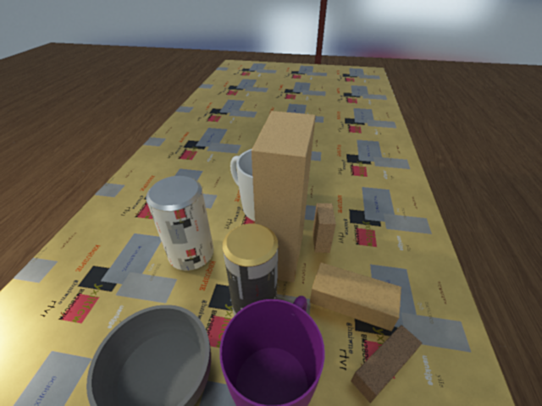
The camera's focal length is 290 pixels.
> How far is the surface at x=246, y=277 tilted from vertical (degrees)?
~0°
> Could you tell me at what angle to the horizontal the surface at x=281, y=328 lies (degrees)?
~87°
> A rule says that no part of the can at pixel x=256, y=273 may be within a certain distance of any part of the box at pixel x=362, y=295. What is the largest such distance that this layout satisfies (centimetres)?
~4.4 cm
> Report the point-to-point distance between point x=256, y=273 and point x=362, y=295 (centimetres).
~15.1 cm
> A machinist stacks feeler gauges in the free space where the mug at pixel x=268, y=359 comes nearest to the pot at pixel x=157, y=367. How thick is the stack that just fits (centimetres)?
~1.8 cm
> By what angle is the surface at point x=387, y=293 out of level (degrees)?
~0°
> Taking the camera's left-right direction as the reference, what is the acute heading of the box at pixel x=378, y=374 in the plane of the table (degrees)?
~38°
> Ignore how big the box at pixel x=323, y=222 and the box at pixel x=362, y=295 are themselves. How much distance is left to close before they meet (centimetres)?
~4.2 cm
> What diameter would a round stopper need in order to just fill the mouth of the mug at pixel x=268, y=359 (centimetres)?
~8.2 cm
